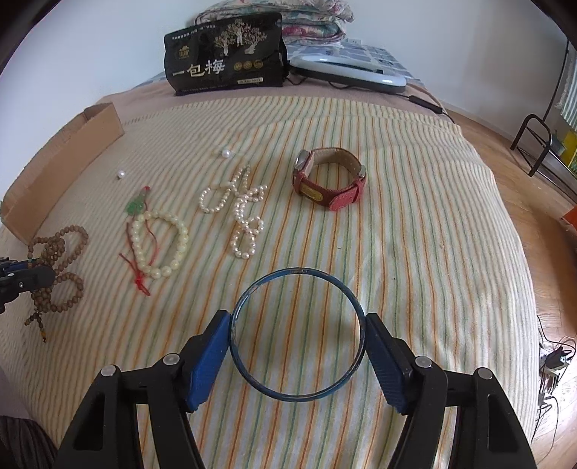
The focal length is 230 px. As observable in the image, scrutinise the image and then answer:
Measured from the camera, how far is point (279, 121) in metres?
0.256

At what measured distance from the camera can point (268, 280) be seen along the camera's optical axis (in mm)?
127

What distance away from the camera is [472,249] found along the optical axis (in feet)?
0.494

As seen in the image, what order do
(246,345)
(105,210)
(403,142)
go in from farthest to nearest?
(403,142), (105,210), (246,345)

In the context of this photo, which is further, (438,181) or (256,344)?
(438,181)

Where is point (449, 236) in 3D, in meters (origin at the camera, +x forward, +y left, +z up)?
(0.158, -0.132, 0.001)

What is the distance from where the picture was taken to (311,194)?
17.3 centimetres

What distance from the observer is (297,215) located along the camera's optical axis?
0.171 m

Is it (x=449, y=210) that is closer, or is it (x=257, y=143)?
(x=449, y=210)

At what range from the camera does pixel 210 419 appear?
0.300ft

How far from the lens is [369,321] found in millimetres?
101

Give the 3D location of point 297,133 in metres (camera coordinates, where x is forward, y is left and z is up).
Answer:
(0.238, -0.009, 0.111)

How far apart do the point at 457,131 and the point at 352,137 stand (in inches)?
8.29

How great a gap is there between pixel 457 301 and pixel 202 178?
9.12 inches

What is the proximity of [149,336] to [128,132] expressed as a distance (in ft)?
1.122

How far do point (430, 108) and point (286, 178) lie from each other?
0.355 metres

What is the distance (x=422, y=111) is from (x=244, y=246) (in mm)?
382

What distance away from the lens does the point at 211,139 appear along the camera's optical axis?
0.787ft

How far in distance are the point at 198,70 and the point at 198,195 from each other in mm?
330

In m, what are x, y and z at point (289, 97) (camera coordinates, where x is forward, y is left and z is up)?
(0.301, 0.000, 0.204)

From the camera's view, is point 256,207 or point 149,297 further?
point 256,207

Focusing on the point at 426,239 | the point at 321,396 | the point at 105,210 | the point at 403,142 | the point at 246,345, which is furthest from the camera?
the point at 403,142

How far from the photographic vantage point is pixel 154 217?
0.577ft
